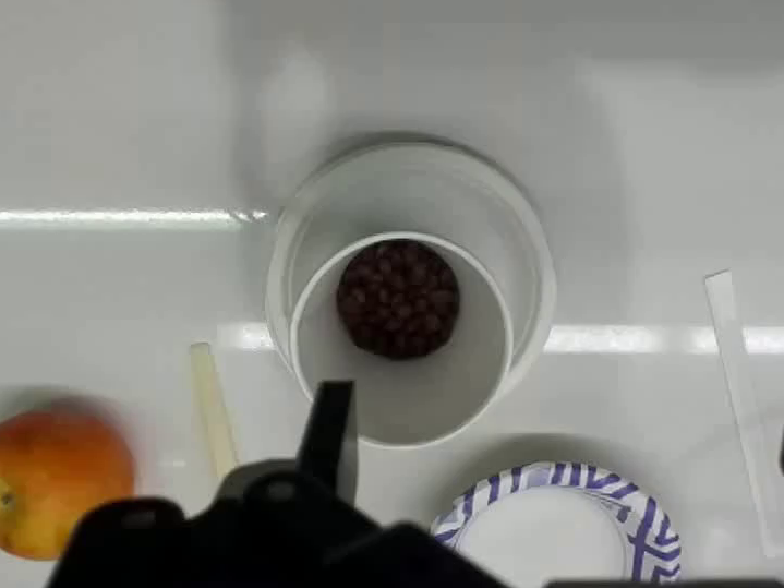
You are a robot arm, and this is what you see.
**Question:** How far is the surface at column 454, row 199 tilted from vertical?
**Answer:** Around 35 deg.

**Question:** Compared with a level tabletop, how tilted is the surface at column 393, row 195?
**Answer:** Around 59 deg.

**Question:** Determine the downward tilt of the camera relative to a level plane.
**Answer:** Around 79 deg.

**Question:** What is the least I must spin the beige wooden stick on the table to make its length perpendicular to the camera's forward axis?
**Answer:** Around 79 deg.

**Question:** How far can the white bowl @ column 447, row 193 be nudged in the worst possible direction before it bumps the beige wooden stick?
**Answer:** Around 1.5 inches.

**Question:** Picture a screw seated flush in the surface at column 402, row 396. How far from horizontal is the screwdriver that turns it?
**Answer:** Around 32 deg.

